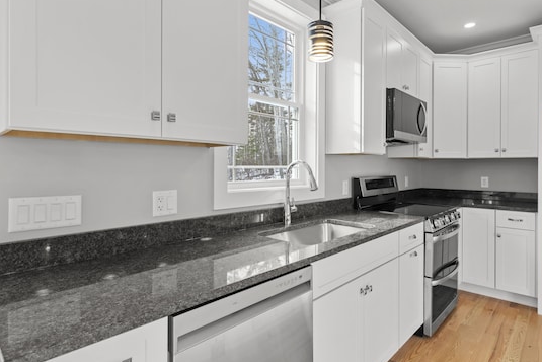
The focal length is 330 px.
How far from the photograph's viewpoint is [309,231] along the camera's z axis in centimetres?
216

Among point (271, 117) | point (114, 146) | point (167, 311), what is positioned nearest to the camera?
point (167, 311)

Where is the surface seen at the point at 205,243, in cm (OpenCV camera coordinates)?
(-30, 29, 159)

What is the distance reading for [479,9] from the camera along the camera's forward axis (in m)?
2.75

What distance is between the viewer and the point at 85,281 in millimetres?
1088

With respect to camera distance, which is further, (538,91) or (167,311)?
(538,91)

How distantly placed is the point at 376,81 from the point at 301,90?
0.58 metres

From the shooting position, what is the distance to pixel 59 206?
50.3 inches

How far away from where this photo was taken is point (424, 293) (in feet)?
8.14

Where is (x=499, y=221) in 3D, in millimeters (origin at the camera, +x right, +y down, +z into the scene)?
(2154, 380, 3033)

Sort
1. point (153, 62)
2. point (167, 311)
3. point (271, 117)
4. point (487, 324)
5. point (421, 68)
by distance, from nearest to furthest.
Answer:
point (167, 311) < point (153, 62) < point (271, 117) < point (487, 324) < point (421, 68)

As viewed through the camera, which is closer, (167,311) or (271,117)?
(167,311)

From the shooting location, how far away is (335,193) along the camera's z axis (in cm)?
261

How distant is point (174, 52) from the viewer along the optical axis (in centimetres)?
125

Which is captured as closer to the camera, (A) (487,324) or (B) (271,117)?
(B) (271,117)

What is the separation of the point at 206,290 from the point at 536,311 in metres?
3.26

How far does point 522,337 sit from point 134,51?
316cm

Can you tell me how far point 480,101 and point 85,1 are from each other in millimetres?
3569

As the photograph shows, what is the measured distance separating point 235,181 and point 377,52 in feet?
4.75

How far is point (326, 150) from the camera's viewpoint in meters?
2.48

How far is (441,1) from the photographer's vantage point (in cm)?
264

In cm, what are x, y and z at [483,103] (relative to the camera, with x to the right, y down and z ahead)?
(220, -79, 329)

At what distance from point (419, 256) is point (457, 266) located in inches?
29.2
